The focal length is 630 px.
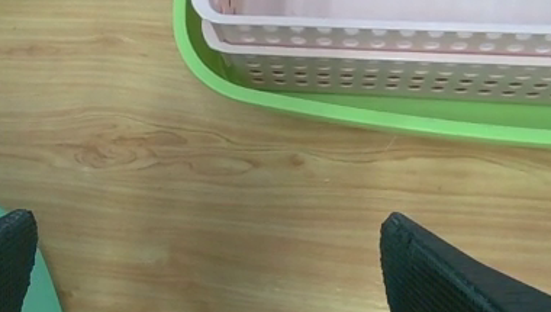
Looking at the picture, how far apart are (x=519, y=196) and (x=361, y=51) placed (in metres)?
0.153

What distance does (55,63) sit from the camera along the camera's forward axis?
472 mm

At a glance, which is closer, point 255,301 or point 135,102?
point 255,301

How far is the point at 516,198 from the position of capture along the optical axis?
0.419 m

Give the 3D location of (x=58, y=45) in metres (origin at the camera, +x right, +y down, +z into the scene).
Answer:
(-0.170, -0.086, 0.476)

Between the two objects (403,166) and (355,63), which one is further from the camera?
(403,166)

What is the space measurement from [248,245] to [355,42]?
6.12 inches

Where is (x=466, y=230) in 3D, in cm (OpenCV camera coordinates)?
(12.3, 4.8, 41.6)

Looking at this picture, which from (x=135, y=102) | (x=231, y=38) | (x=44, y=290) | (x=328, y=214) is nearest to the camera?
(x=231, y=38)

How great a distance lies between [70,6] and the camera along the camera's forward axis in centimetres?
48.5

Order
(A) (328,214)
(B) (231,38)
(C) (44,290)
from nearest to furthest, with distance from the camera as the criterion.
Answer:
(B) (231,38) → (C) (44,290) → (A) (328,214)

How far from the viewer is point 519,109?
1.405 feet

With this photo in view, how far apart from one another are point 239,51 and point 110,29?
15.8 cm

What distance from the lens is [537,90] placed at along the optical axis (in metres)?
0.399

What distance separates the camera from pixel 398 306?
0.448ft

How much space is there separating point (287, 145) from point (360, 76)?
0.081m

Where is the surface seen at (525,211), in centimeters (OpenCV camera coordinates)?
(16.1, 3.5, 41.7)

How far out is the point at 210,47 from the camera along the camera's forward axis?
0.370 meters

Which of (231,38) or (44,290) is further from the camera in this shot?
(44,290)

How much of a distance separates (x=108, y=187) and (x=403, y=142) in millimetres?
210

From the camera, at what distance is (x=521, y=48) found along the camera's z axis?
344 mm

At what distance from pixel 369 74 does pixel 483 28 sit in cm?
7.5

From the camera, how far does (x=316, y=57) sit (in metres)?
0.362
